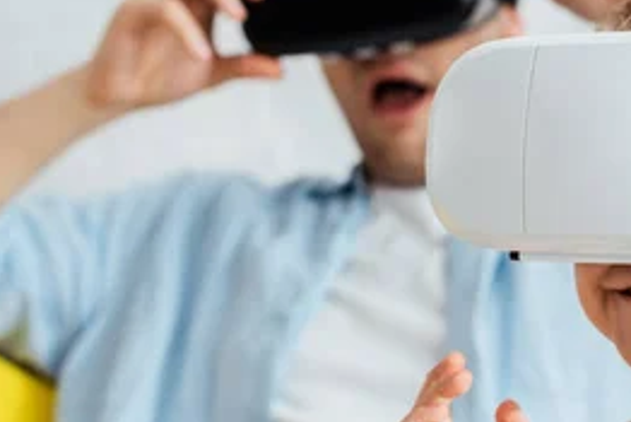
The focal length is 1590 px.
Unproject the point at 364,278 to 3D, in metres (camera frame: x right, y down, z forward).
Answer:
(0.05, 0.06, 1.46)

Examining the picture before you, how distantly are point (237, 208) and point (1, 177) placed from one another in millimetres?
231

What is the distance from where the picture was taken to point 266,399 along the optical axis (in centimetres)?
139

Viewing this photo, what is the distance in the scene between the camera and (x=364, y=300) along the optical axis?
4.72 feet

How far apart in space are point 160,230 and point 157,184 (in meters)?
0.07

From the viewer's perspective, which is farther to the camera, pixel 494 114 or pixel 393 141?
pixel 393 141

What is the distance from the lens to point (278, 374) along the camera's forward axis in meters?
1.40

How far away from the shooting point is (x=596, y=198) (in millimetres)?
654

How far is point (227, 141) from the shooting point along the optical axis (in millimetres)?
1920

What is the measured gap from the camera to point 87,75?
4.78ft

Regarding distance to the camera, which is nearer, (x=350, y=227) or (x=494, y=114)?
(x=494, y=114)

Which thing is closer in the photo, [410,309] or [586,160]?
[586,160]

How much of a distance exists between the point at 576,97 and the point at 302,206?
0.88 m

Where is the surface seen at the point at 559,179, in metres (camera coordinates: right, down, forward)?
(0.10, -0.01, 0.66)

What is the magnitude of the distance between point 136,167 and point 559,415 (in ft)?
2.60

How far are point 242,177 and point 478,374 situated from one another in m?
0.38

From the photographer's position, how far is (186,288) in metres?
1.53

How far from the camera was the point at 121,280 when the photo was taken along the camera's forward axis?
5.05 feet

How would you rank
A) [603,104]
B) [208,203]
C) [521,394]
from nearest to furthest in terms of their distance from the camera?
[603,104] < [521,394] < [208,203]

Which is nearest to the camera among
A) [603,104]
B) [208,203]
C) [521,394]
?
[603,104]

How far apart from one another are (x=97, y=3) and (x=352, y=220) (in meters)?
0.59

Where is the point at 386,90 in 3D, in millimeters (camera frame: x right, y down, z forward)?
(65, -110, 1463)

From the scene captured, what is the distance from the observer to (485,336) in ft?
4.44
